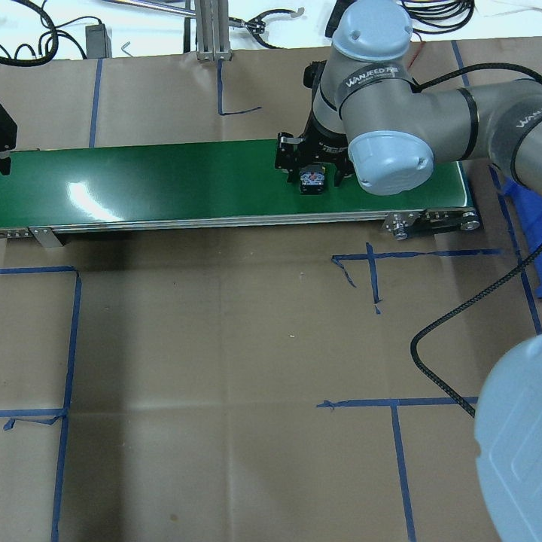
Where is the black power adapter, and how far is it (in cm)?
(98, 40), 121.2 cm
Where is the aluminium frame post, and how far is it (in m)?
(211, 16), 0.975 m
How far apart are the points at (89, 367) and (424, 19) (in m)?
1.037
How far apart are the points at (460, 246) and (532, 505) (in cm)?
70.3
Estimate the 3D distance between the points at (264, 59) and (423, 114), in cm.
61.6
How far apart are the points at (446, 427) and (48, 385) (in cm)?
59.6
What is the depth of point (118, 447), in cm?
77.3
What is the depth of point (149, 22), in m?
1.234
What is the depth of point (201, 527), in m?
0.720
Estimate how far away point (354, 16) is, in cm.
53.4
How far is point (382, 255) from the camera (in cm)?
87.4
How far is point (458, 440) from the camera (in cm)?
74.9
